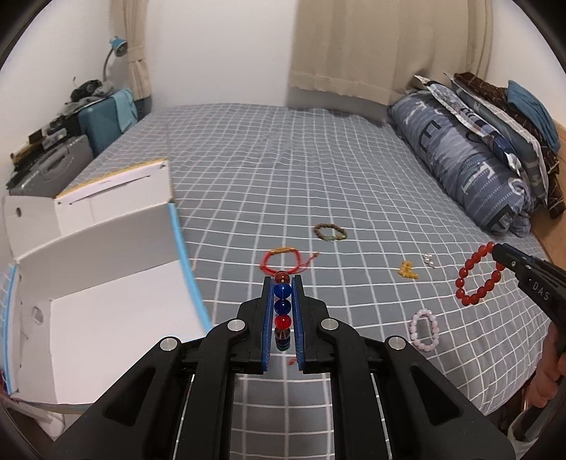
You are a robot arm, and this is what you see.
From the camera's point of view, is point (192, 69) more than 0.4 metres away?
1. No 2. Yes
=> 2
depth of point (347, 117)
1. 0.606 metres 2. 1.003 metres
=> 2
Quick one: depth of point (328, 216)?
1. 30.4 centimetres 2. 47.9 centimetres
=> 2
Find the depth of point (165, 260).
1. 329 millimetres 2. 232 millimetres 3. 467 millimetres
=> 1
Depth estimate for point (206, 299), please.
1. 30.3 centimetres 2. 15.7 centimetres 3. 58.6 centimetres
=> 1
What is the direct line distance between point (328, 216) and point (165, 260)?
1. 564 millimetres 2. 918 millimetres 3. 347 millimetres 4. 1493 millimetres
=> 3
